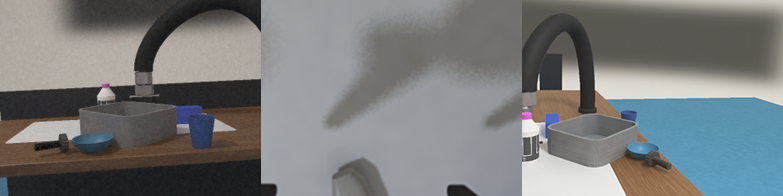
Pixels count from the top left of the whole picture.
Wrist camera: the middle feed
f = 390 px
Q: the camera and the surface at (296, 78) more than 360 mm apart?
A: Nope.
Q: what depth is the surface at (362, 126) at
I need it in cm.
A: 15.7 cm.
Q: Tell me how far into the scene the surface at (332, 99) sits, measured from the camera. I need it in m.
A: 0.154 m.
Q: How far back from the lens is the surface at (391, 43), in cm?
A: 15.1 cm.
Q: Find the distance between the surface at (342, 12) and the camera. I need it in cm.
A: 14.7 cm.
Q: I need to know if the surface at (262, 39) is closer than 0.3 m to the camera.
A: Yep.
